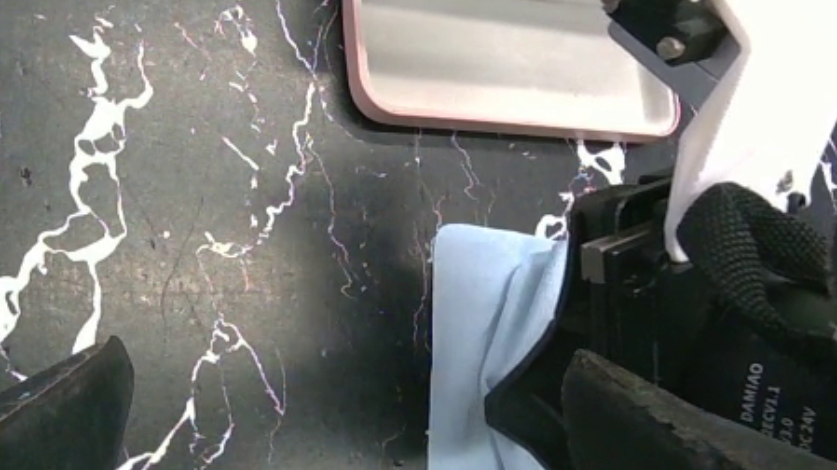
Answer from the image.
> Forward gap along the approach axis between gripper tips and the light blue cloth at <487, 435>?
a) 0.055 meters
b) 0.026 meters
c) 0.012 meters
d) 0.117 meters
a
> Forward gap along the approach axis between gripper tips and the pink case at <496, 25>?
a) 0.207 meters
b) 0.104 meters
a
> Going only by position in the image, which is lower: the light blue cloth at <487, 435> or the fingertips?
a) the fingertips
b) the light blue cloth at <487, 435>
b
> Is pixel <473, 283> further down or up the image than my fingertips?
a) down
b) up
b
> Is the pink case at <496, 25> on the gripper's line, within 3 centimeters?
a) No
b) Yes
a
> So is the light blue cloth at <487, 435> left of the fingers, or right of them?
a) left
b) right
b
